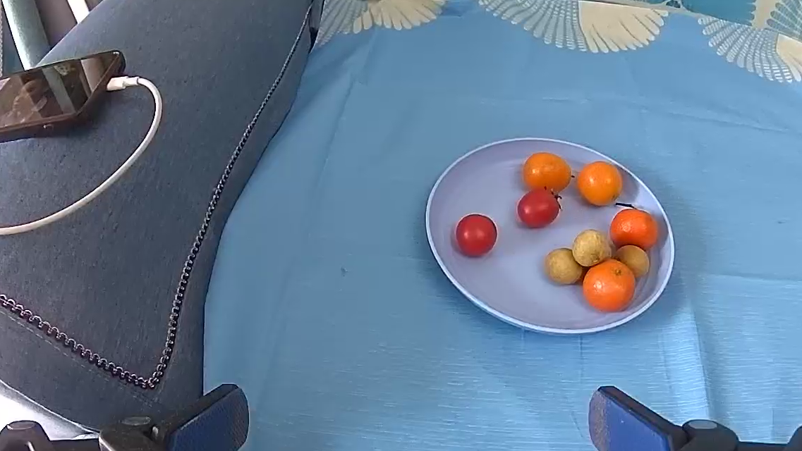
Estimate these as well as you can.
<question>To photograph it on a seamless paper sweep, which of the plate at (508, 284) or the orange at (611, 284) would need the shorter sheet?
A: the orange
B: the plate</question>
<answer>A</answer>
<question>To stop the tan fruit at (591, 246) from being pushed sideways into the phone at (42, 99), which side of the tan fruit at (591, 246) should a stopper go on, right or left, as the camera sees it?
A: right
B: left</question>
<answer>B</answer>
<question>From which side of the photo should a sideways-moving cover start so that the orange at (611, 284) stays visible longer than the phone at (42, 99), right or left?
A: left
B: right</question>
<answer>A</answer>
